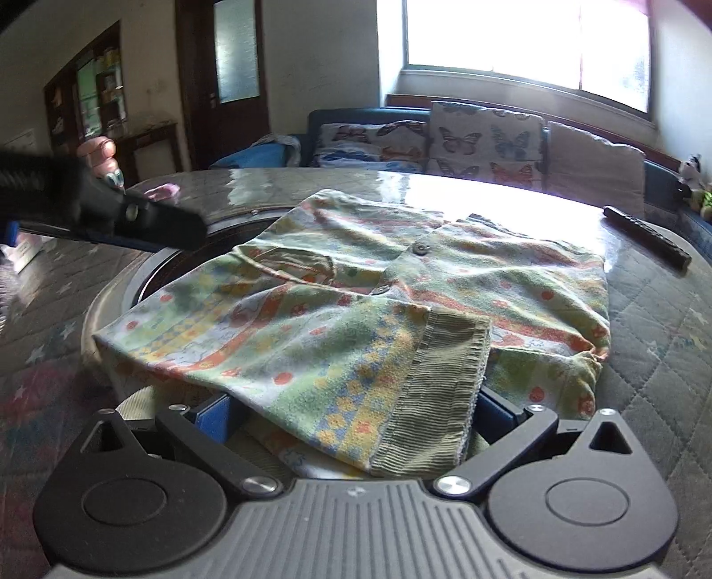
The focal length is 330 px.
The spot at pixel column 542, row 150 is farther from the camera than the spot at pixel column 304, row 267 by 41.8 inches.
The camera sees the spot at pixel column 355, row 335 at a depth of 6.7 inches.
Between the spot at pixel column 625, row 210 and the spot at pixel column 339, row 453, the one more in the foreground is the spot at pixel column 339, row 453.
distance from the spot at pixel column 355, row 335 to the spot at pixel column 244, row 359 is roughly 2.3 inches
The z-distance from the camera to the spot at pixel column 244, row 359 is 6.3 inches.
The spot at pixel column 616, row 311 sits 8.2 inches from the camera.
The actual distance between the spot at pixel column 616, row 311 and the spot at pixel column 339, row 453 is close to 9.5 inches.
